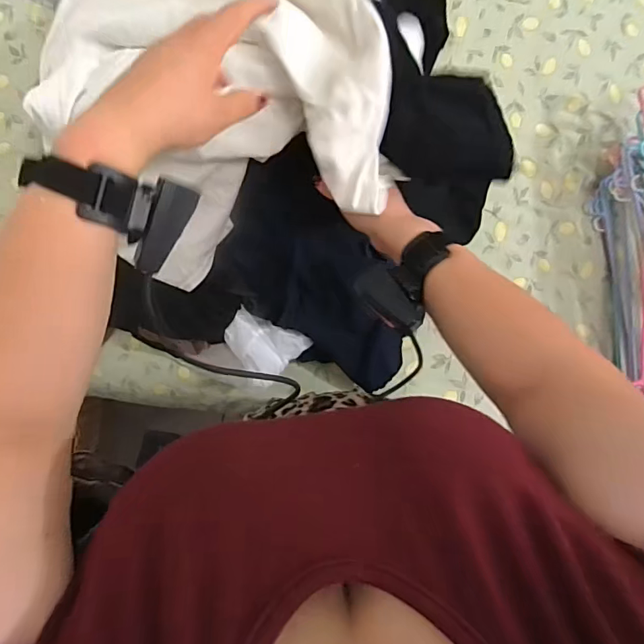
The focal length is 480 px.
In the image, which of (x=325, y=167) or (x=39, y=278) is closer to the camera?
(x=39, y=278)

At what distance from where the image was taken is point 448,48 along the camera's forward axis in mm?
748

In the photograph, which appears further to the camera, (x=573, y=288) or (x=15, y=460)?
(x=573, y=288)

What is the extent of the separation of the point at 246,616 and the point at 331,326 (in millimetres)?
526

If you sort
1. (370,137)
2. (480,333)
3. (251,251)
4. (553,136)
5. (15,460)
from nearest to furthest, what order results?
(15,460) → (480,333) → (370,137) → (251,251) → (553,136)

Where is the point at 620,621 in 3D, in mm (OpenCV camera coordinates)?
(102, 102, 163)

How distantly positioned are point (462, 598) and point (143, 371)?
65.3 cm

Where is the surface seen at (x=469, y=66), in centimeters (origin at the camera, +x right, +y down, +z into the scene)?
(23.3, -40.3, 75.1)

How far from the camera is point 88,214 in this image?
293 mm

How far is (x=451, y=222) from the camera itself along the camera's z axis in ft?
2.426

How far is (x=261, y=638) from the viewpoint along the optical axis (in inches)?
6.95

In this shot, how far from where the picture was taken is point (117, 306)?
0.673 metres

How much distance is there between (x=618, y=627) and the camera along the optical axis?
0.162m

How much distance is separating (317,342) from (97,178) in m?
0.462

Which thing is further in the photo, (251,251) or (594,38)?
(594,38)

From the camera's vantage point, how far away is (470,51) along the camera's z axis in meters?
0.752

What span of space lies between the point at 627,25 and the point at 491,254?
0.429 metres

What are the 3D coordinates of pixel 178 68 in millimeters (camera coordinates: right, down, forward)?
(-91, -161, 303)

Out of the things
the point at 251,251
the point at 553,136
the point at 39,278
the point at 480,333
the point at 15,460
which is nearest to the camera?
the point at 15,460

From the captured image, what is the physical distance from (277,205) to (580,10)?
59.9 centimetres

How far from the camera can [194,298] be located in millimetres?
659

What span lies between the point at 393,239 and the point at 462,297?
9.9 centimetres

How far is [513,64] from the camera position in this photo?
2.466 ft
